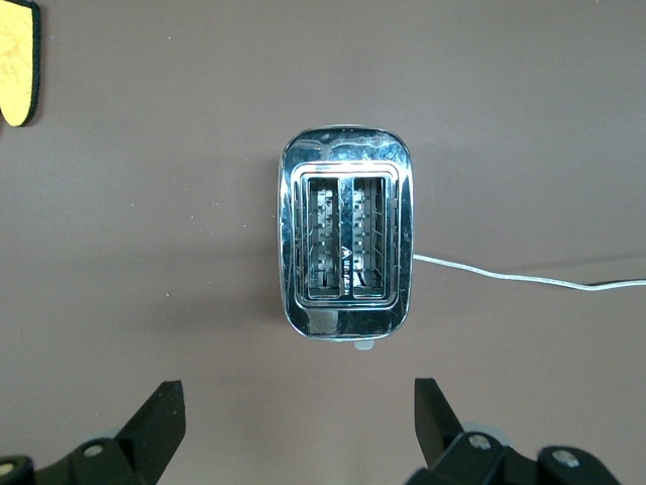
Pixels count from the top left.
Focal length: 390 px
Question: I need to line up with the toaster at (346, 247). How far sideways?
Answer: 38 mm to the right

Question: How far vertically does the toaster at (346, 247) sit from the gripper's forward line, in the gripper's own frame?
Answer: 23 mm up

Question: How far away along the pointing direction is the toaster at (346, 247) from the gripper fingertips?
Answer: 291 mm

